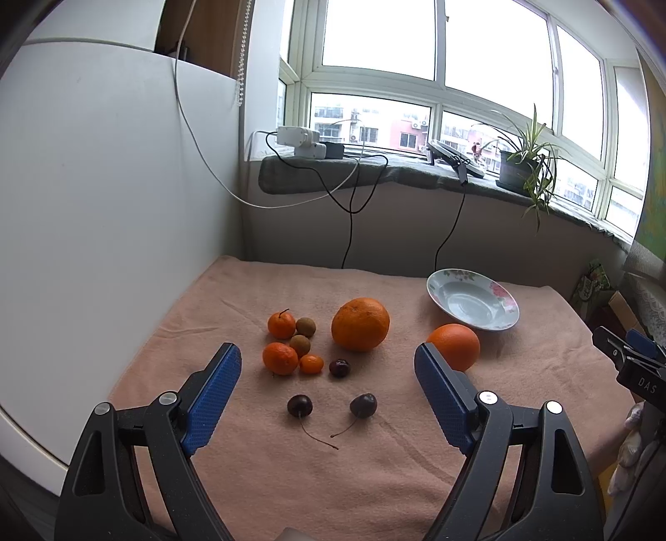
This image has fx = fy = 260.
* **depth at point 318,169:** 53.3 centimetres
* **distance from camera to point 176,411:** 6.6 centimetres
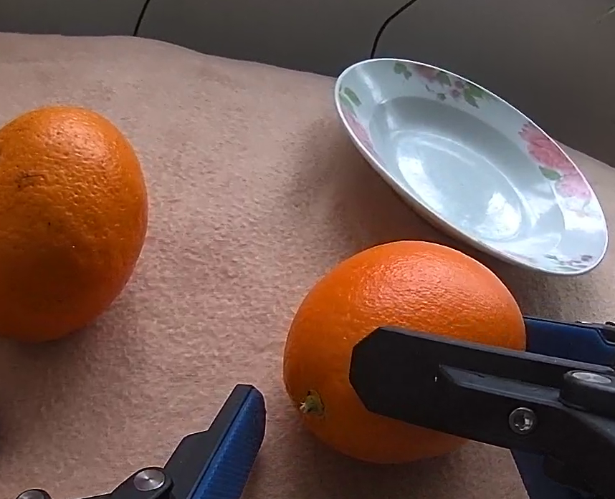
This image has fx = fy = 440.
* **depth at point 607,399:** 5.1 centimetres
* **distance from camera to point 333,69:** 42.8 centimetres
